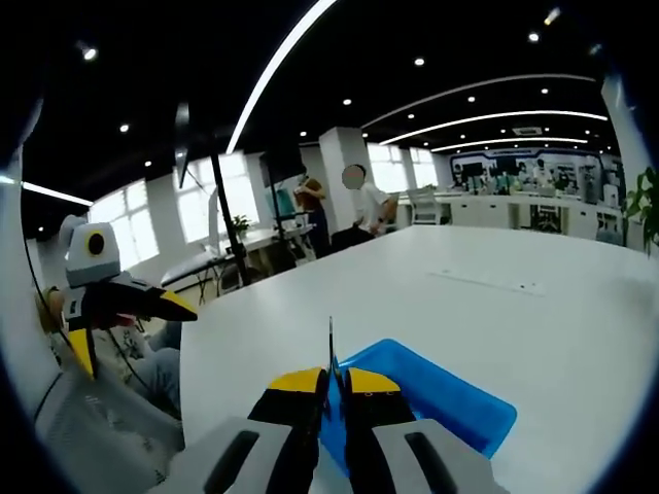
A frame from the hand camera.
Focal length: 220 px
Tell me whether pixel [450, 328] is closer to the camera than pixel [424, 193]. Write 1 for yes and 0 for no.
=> 1
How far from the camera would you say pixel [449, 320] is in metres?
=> 0.31 m
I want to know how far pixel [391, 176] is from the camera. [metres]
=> 4.87 m
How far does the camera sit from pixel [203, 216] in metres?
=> 3.44 m
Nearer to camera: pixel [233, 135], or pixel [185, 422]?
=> pixel [185, 422]
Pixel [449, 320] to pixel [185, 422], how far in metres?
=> 0.42 m
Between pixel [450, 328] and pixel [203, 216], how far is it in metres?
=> 4.17 m
